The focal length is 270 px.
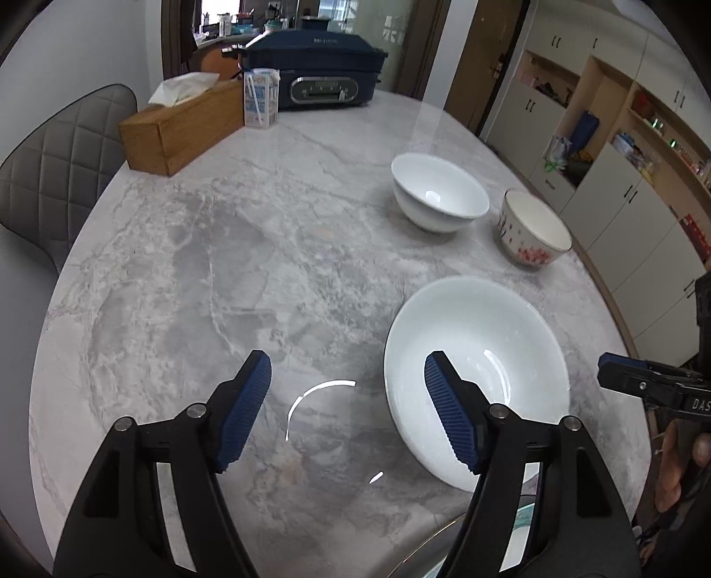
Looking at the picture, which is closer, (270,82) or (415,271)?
(415,271)

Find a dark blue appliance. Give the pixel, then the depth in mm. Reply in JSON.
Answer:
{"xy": [320, 76], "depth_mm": 437}

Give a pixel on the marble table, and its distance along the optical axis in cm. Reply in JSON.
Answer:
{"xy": [222, 267], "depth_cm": 25.4}

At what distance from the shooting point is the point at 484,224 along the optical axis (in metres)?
0.356

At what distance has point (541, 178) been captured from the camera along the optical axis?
2.067m

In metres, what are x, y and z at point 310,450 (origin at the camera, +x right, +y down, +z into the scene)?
(-0.026, 0.119, 0.172)

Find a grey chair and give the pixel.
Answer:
(58,169)

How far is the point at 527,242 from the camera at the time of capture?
0.908 feet

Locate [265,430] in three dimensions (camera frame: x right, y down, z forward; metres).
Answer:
(-0.060, 0.106, 0.176)

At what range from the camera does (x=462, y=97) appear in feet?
7.538

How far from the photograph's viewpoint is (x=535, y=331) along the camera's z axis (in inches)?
8.14

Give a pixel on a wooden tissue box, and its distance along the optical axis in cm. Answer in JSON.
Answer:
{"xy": [178, 125], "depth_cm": 29.3}

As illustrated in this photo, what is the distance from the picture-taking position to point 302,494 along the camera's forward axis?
0.152m

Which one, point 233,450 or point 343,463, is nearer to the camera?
point 233,450

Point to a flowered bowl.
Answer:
(533, 231)

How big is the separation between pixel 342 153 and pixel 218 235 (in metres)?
0.253

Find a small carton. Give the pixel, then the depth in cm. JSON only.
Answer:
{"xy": [261, 98], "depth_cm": 39.6}

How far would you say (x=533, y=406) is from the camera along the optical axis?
0.609 ft

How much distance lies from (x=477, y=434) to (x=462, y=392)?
2.0cm

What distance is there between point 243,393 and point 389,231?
269 mm

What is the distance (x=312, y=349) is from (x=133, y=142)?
42.0 cm

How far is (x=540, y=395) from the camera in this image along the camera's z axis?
0.185 m

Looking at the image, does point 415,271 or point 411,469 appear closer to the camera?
point 411,469
